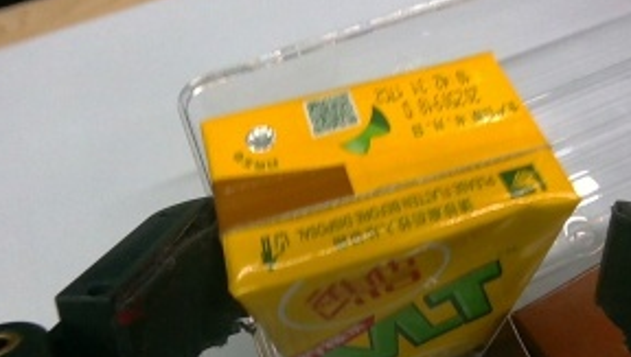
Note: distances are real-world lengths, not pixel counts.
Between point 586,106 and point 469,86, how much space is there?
173 millimetres

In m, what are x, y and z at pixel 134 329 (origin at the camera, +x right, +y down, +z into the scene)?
(-0.024, 0.020, 0.065)

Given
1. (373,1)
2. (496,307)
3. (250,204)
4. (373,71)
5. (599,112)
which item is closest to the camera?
(250,204)

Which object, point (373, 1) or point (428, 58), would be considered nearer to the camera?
point (428, 58)

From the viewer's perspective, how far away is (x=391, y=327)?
11.0 centimetres

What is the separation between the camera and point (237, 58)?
28.8 centimetres

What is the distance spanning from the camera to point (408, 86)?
0.10 m

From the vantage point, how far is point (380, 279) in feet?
0.28

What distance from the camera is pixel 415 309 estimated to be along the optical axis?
104 mm

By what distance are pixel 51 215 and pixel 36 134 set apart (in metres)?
0.06

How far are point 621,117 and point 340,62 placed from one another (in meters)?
0.15

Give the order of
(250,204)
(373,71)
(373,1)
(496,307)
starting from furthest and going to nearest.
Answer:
(373,1) > (373,71) > (496,307) > (250,204)

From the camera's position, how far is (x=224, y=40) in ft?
0.98

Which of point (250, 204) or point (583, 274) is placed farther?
point (583, 274)

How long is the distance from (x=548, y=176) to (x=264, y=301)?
2.18 inches

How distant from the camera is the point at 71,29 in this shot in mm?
323

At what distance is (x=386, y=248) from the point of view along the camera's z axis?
0.261ft

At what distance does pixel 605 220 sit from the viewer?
0.19 m

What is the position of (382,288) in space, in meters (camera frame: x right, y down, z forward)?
(0.013, 0.021, 0.091)

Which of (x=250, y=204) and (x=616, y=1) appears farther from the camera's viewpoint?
(x=616, y=1)

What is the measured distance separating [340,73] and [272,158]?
18.7cm

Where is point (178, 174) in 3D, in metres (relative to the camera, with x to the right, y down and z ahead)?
(-0.066, -0.002, 0.243)
